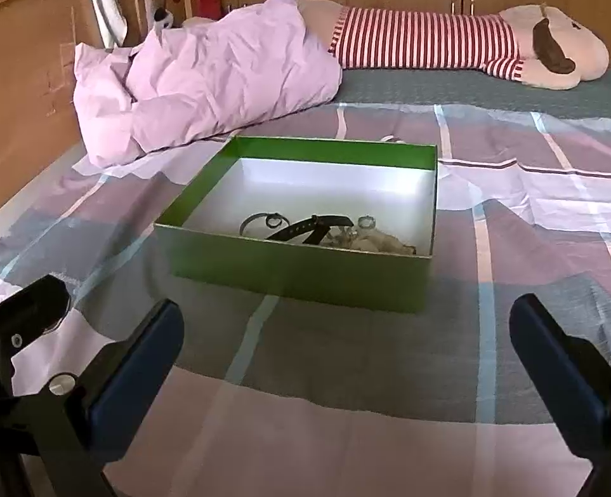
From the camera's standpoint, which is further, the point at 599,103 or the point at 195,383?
the point at 599,103

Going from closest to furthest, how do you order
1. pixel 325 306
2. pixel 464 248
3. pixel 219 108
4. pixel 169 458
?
pixel 169 458 < pixel 325 306 < pixel 464 248 < pixel 219 108

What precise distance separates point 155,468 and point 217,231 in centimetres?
29.2

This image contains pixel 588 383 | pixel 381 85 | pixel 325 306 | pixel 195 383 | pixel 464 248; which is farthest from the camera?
pixel 381 85

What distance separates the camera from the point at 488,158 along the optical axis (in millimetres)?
547

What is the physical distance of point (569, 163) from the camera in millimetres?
514

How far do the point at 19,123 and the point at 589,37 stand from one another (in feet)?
4.602

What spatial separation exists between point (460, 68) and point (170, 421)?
1.028 meters

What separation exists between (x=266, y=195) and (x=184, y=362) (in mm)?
269

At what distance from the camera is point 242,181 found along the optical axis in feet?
1.802

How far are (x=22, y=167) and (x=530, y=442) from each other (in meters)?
0.818

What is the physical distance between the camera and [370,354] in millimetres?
326

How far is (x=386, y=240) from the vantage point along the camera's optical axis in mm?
404

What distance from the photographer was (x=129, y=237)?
481 mm

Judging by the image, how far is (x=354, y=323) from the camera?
35.4 centimetres

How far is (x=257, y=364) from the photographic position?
33.1 centimetres

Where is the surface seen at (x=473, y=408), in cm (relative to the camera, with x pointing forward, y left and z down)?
(27.0, -12.7, 13.1)

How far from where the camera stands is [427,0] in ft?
3.356

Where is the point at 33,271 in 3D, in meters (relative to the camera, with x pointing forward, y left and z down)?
(0.444, 0.376, 0.048)

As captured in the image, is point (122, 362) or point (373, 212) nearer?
point (122, 362)

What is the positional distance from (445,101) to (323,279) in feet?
1.965

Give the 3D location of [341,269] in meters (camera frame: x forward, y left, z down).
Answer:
(0.337, -0.031, 0.018)
